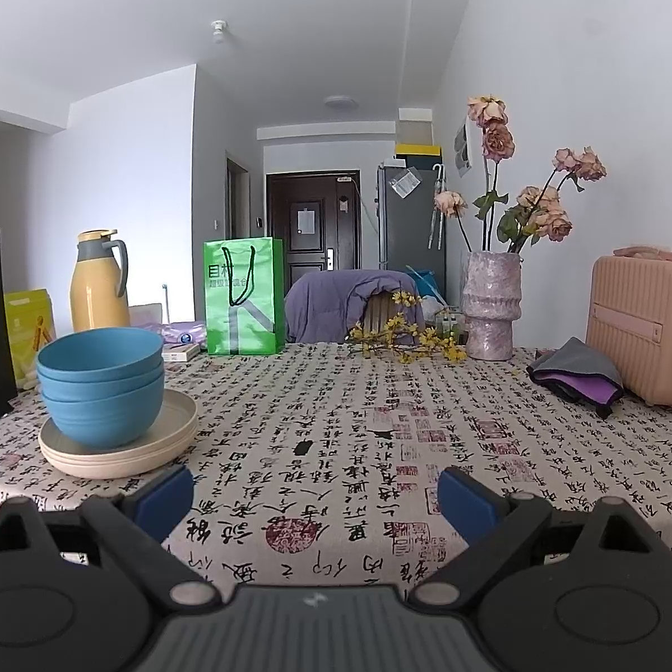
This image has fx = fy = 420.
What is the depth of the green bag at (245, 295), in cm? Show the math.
Actual size ≈ 18.4 cm
Edge pixels: (205, 297), (283, 295)
Size in pixels = √((283 − 205)² + (297 − 295)²) = 78 px
Depth = focal length × actual size / size in pixels = 420 × 18.4 / 78 = 99.1 cm
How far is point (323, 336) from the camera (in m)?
1.560
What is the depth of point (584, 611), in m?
0.044
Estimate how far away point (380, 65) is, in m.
2.744
